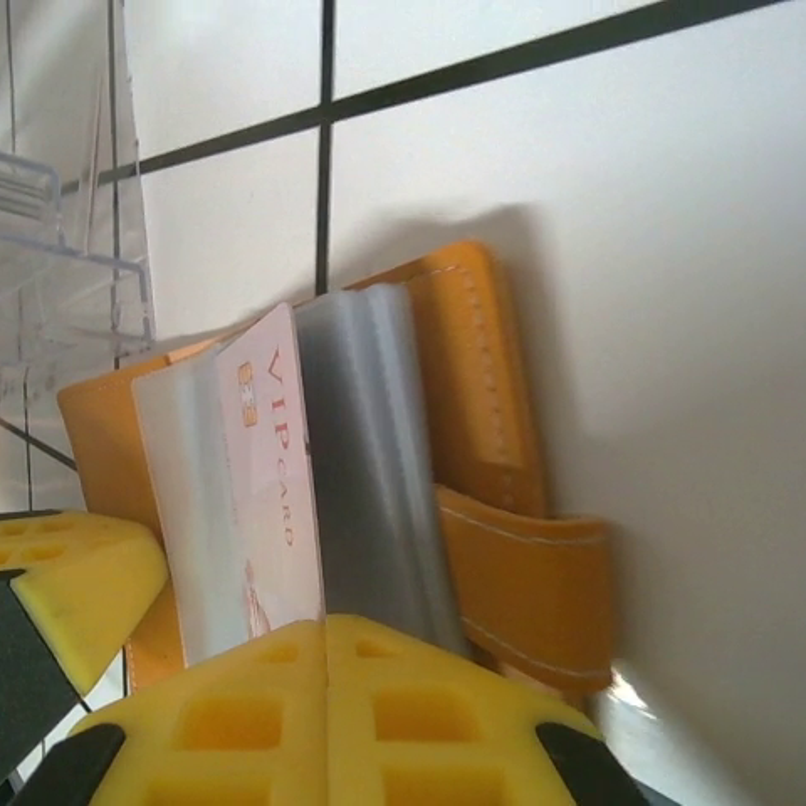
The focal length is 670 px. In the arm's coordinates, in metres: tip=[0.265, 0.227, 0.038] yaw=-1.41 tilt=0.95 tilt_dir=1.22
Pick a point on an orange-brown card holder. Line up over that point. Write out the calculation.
Orange-brown card holder: at (516, 506)
Where the gripper would land: (384, 634)
Offset right in the image ≈ 0.015 m
Offset up in the image ≈ 0.020 m
Image right, in the arm's axes = (cos(yaw), sin(yaw)) = (cos(-1.41), sin(-1.41)) = (0.160, -0.987)
Image up, in the arm's axes = (-sin(yaw), cos(yaw)) = (0.987, 0.160)
Move = offset right · image right + offset up · image up = 0.015 · (0.160, -0.987) + 0.020 · (0.987, 0.160) = (0.022, -0.012) m
New position = tip + move = (0.265, 0.227) + (0.022, -0.012) = (0.287, 0.215) m
Length of the move = √(0.022² + (-0.012)²) = 0.025 m
Already lined up (within 0.02 m)? 0.025 ≥ 0.02, so no
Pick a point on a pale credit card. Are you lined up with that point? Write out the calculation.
Pale credit card: at (272, 486)
Where the gripper would land: (384, 634)
Offset right in the image ≈ -0.013 m
Offset up in the image ≈ 0.022 m
Image right, in the arm's axes = (cos(yaw), sin(yaw)) = (cos(-1.41), sin(-1.41)) = (0.160, -0.987)
Image up, in the arm's axes = (-sin(yaw), cos(yaw)) = (0.987, 0.160)
Move = offset right · image right + offset up · image up = -0.013 · (0.160, -0.987) + 0.022 · (0.987, 0.160) = (0.020, 0.016) m
New position = tip + move = (0.265, 0.227) + (0.020, 0.016) = (0.285, 0.243) m
Length of the move = √(0.020² + 0.016²) = 0.026 m
Lined up (within 0.02 m)? 0.026 ≥ 0.02, so no
